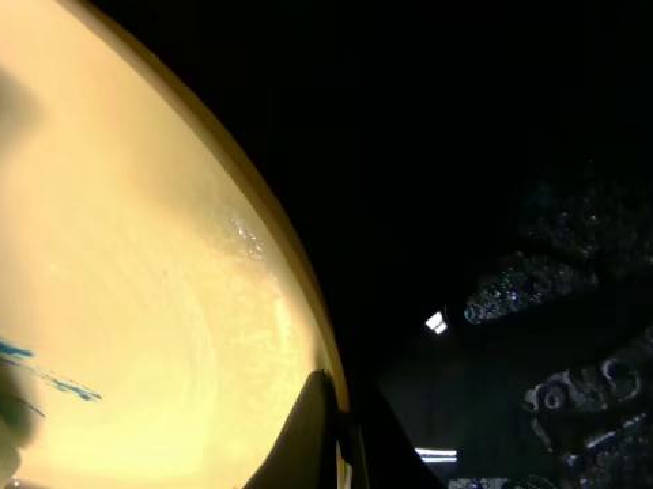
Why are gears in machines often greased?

Grease reduces friction and wear between the gear teeth.

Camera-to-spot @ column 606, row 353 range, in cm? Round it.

8 cm

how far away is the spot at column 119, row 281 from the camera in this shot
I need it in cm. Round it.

10 cm

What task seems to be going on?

Probably washing a plate

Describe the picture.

A pale, round, plate-like object with a brown rim and blue streaks is beside dark gripper tips, over a shiny black surface with foamy bubbles.

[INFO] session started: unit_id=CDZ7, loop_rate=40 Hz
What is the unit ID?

CDZ7

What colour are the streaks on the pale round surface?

Blue

